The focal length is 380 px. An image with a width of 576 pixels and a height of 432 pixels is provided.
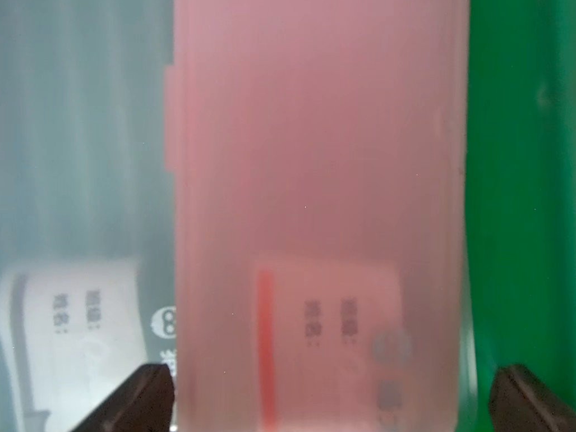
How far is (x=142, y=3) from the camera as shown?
116 millimetres

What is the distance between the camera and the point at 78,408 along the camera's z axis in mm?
132

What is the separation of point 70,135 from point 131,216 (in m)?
0.03

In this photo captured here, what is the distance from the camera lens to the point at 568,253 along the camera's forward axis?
0.08 metres

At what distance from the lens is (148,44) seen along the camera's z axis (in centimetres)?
11.8

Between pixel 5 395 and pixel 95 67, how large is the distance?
0.10 m

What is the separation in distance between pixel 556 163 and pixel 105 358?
0.452 feet

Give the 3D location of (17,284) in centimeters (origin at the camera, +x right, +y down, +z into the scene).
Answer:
(-7.9, 1.8, 12.9)

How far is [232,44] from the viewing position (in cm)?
9.4

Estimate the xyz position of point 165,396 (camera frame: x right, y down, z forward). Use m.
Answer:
(-0.028, 0.040, 0.102)

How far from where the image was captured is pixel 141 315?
0.13 metres

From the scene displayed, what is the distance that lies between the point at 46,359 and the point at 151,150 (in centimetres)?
6.6

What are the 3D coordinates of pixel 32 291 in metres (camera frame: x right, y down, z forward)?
(-0.074, 0.020, 0.129)

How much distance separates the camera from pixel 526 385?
0.275 ft

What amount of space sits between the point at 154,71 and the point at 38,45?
0.110 feet

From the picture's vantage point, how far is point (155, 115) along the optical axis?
0.394 ft

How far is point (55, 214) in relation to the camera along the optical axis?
0.13m
